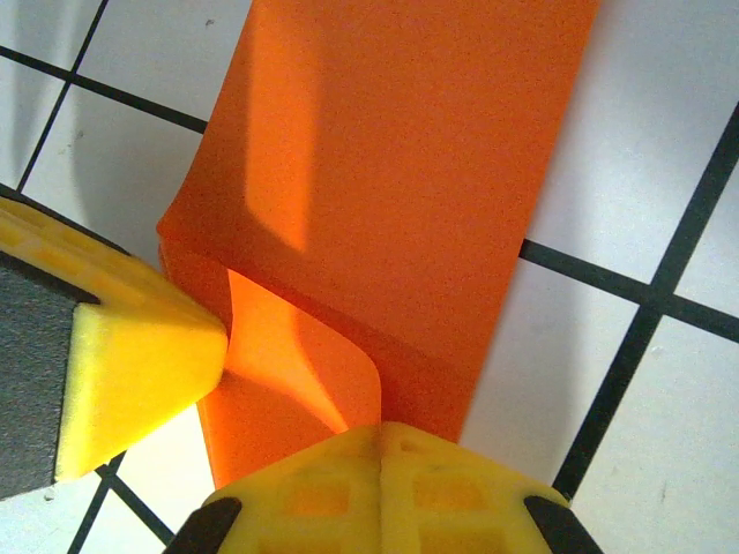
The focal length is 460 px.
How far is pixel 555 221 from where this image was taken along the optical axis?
0.296 ft

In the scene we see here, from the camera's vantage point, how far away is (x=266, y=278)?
11.5cm

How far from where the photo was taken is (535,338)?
0.289 ft

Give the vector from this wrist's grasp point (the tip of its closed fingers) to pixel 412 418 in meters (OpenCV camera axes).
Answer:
(0.007, -0.006, 0.002)

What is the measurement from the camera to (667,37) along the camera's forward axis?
87 millimetres

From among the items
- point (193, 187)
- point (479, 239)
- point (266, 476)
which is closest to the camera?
point (266, 476)

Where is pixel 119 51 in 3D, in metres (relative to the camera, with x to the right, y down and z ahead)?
(-0.087, -0.081, 0.158)

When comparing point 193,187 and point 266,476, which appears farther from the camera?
point 193,187

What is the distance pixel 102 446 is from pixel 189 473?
3.5 cm

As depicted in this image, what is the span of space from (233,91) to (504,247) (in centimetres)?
9.0

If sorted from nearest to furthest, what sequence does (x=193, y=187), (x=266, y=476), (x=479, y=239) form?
(x=266, y=476) < (x=479, y=239) < (x=193, y=187)

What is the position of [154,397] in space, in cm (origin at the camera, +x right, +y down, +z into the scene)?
(-4.5, 2.4, 9.4)

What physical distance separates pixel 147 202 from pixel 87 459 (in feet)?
0.265

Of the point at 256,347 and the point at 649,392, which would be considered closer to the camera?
the point at 649,392

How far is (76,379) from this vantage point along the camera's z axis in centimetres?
8.0

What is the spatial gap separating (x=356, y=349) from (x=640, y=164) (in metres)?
0.068

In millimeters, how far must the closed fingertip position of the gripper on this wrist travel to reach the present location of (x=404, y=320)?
27

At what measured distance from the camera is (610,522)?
0.078 metres

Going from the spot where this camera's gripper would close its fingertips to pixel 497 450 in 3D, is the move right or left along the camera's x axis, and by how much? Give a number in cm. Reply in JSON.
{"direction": "right", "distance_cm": 2.3}

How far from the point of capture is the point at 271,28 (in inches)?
5.07

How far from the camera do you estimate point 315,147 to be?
4.50 inches

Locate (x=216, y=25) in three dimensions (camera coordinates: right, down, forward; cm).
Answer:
(-4.7, -7.9, 14.0)

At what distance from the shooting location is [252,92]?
128 millimetres

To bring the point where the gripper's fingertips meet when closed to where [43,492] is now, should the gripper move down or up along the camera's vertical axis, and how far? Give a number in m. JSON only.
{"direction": "down", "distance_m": 0.029}

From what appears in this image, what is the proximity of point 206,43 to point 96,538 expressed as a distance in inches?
5.81

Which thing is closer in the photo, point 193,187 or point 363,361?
point 363,361
